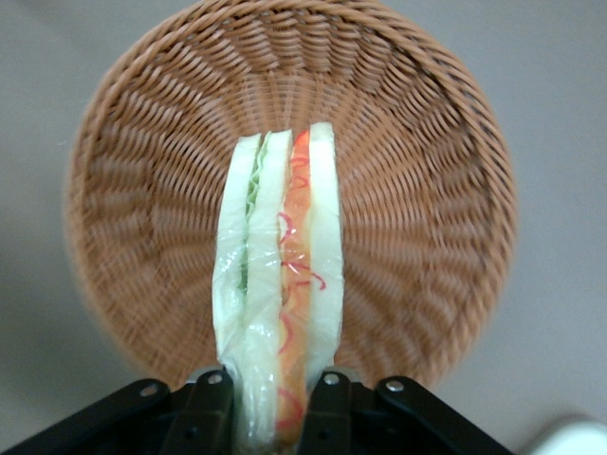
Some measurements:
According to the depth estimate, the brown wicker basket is 0.272 metres from the camera.
